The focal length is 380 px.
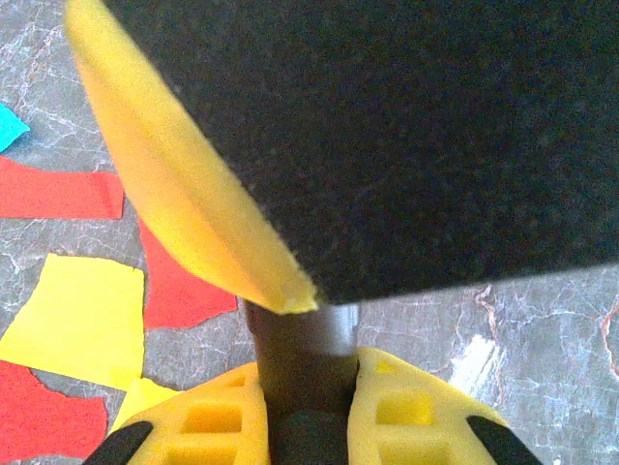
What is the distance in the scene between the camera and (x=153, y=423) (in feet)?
0.209

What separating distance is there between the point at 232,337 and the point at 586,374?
0.176 m

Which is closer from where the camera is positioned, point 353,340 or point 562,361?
point 353,340

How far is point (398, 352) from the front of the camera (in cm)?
18.4

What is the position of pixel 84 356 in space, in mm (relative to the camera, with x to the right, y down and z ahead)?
(-101, 56, 172)

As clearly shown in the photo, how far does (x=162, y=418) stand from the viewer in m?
0.065

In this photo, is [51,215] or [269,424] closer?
[269,424]

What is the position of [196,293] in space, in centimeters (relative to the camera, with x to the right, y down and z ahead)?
(-5.2, 2.9, 18.3)

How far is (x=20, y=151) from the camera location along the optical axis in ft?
0.636

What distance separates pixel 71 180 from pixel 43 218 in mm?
23

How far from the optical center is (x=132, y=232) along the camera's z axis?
0.188 meters

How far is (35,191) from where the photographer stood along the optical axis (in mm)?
189

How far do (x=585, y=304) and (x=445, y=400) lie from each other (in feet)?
0.583

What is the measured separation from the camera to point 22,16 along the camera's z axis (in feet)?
0.698

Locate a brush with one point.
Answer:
(406,136)

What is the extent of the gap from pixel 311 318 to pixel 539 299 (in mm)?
178

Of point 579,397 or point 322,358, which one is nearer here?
point 322,358

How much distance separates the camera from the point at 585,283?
20.0 cm
